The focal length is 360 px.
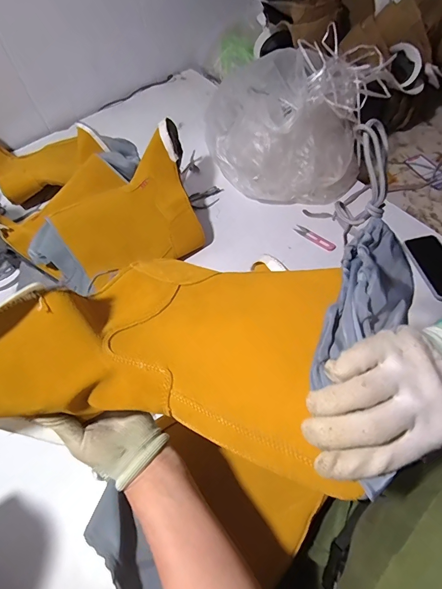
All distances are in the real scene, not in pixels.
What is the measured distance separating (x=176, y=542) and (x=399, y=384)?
0.769ft

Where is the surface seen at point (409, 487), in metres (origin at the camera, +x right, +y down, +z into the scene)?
(0.159, 0.163, 0.302)

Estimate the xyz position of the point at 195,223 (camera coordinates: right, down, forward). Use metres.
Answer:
(-0.056, -0.157, 0.793)

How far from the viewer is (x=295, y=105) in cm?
72.7

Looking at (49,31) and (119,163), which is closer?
(119,163)

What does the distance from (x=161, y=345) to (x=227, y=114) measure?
2.478 feet

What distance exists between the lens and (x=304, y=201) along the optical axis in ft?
2.812

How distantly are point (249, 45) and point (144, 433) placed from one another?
1263 millimetres

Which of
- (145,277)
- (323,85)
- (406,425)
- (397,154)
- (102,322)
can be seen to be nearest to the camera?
(406,425)

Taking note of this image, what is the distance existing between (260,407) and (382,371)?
0.306ft

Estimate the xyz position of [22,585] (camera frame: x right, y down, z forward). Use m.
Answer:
(-0.293, 0.431, 0.527)

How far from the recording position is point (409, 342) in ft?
0.781

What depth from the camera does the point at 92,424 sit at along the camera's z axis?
0.354 m

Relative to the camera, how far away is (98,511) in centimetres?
40.2

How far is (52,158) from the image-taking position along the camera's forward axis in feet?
3.063

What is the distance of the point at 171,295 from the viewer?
1.187 ft

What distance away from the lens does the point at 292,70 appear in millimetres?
741

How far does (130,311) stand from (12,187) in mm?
715

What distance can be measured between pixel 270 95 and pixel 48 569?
94.0 centimetres

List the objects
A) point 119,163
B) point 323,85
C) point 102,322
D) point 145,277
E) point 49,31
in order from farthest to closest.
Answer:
point 49,31
point 119,163
point 323,85
point 145,277
point 102,322

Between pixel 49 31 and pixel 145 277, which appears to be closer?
pixel 145 277

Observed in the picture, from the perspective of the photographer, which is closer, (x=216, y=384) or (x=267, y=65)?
(x=216, y=384)

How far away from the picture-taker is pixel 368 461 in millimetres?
229
